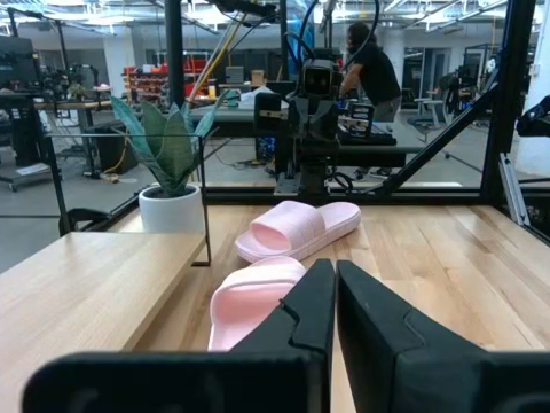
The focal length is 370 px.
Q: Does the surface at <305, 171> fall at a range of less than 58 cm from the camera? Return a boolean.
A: False
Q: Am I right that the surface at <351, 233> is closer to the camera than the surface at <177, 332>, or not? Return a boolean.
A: False
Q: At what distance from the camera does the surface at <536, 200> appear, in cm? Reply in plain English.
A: The distance between the lens and the surface at <536, 200> is 70.0 cm.
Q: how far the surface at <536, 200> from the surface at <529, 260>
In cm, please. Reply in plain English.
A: The distance from the surface at <536, 200> to the surface at <529, 260> is 26.7 cm.
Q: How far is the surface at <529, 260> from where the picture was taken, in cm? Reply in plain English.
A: In camera coordinates, the surface at <529, 260> has a depth of 50.4 cm.
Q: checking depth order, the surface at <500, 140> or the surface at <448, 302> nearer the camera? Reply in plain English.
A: Comparing the surface at <500, 140> with the surface at <448, 302>, the nearer to the camera is the surface at <448, 302>.
